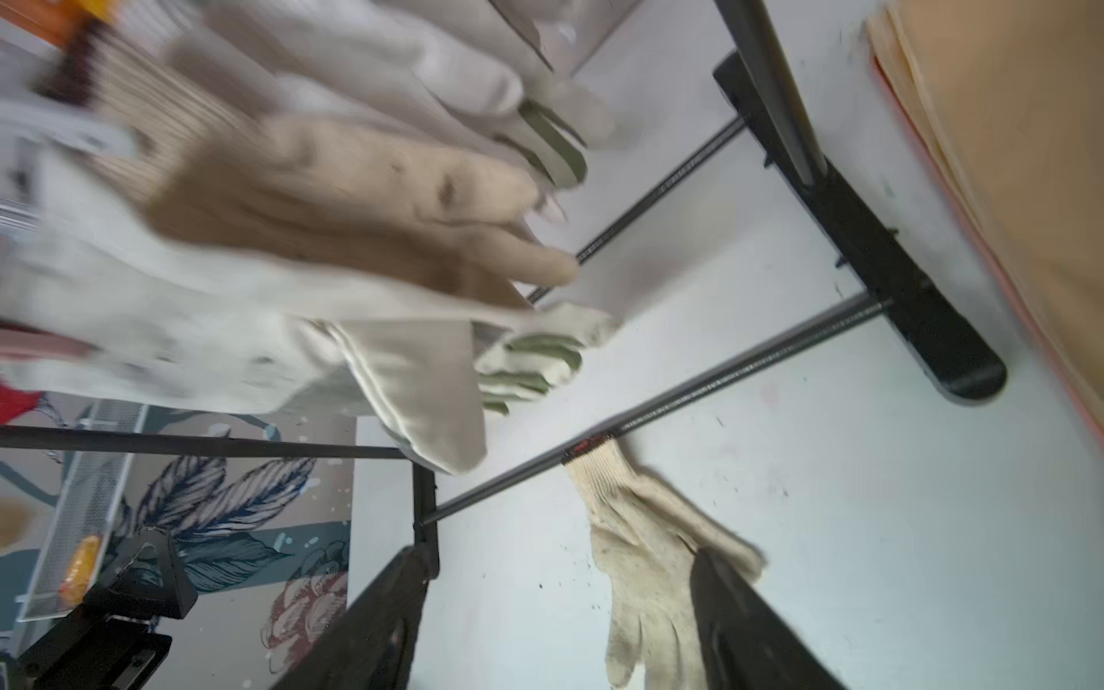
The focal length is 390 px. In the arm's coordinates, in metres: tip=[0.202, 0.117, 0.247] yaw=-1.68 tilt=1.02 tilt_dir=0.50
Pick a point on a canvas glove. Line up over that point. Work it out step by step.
Canvas glove: at (650, 533)
Where the gripper would land: (796, 508)
Error right in the image ≈ -0.105 m
Error up in the image ≈ -0.023 m
Image right, in the arm's axes = (cos(yaw), sin(yaw)) = (cos(-1.68), sin(-1.68)) = (-0.109, -0.994)
Image up, in the arm's axes = (-sin(yaw), cos(yaw)) = (0.994, -0.109)
Move = error right · image right + error up · image up = -0.105 · (-0.109, -0.994) + (-0.023) · (0.994, -0.109) = (-0.011, 0.107) m
New position = tip + move = (0.202, 0.117) + (-0.011, 0.107) = (0.191, 0.224) m
Distance to move = √((-0.011)² + 0.107²) = 0.108 m
Lined up to begin with (within 0.02 m)? 0.108 ≥ 0.02, so no
